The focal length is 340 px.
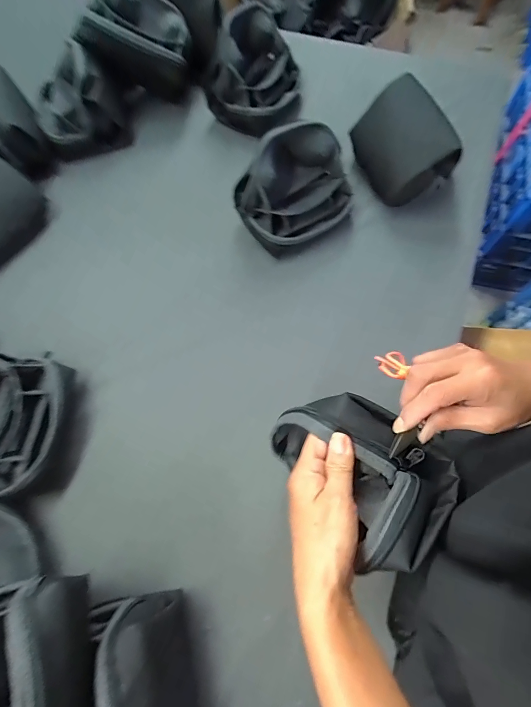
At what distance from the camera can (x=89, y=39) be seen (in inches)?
24.06

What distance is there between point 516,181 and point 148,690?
148.7cm

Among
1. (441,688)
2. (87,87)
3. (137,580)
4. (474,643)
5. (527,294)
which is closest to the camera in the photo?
(474,643)

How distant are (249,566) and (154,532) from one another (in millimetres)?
141

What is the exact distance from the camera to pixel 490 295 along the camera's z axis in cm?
133.8

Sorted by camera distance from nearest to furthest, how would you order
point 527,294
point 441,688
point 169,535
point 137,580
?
point 441,688 < point 137,580 < point 169,535 < point 527,294

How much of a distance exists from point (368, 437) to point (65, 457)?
41.1cm

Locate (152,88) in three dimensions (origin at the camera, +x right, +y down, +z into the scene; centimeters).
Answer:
(-23.5, -55.2, 71.3)

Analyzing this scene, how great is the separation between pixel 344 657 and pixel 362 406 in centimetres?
16.3

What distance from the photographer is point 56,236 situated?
620 millimetres

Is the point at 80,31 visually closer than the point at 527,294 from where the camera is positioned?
Yes

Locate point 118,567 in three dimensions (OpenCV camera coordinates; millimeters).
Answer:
(-185, 269, 430)

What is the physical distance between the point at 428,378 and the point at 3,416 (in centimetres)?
50.4

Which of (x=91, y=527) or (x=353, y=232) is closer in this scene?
(x=91, y=527)

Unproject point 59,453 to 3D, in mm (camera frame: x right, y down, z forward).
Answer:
(-278, 136, 462)

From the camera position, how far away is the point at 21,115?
22.70 inches

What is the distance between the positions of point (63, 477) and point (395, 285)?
26.05 inches

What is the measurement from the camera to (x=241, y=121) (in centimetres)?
65.9

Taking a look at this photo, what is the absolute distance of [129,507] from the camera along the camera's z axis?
18.81 inches

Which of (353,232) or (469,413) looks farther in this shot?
(353,232)

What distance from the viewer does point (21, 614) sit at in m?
0.264

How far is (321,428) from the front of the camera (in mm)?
274

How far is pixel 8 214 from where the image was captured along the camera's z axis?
0.559 metres
